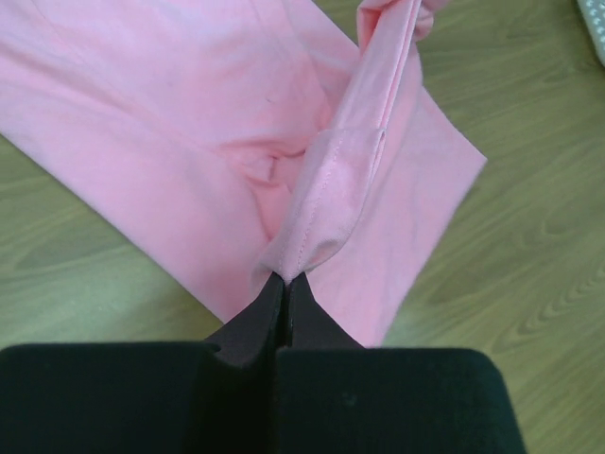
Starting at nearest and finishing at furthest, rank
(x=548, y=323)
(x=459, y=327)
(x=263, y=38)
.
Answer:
(x=263, y=38) → (x=459, y=327) → (x=548, y=323)

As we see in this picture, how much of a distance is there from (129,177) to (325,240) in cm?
16.6

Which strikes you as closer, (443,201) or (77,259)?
(77,259)

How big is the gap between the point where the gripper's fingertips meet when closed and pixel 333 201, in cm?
3.3

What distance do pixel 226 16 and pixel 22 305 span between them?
0.244 meters

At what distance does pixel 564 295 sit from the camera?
362mm

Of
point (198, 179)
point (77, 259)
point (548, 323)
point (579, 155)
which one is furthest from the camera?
point (579, 155)

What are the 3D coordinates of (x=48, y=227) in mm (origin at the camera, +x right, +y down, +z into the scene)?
(-159, -3, 227)

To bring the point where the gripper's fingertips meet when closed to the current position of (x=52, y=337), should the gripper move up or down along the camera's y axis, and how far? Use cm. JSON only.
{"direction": "down", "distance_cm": 4.6}

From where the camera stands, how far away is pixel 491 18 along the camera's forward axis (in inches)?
15.16

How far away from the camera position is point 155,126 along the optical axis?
256mm

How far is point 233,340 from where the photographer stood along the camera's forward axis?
0.080 metres

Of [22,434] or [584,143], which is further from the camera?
[584,143]

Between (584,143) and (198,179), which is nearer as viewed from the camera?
(198,179)

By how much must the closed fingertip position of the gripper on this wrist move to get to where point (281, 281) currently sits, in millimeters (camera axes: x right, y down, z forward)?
(-3, 1, -21)

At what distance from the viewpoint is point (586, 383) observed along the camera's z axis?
0.355 meters

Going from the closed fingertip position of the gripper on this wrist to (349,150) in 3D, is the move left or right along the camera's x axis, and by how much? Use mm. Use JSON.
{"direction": "right", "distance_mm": 24}

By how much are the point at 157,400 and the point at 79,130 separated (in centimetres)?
26.1

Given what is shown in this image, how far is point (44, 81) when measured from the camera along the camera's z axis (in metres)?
0.237

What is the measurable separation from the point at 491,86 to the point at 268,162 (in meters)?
0.254

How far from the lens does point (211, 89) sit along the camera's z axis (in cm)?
26.9

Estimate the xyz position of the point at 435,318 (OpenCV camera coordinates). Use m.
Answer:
(0.109, 0.072, 0.309)

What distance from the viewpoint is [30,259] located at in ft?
0.726

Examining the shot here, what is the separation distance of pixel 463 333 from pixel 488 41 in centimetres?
29.6

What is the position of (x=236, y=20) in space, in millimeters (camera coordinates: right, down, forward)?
(-53, -163, 283)

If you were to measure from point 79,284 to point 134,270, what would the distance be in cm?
3.2

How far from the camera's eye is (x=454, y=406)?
0.030 metres
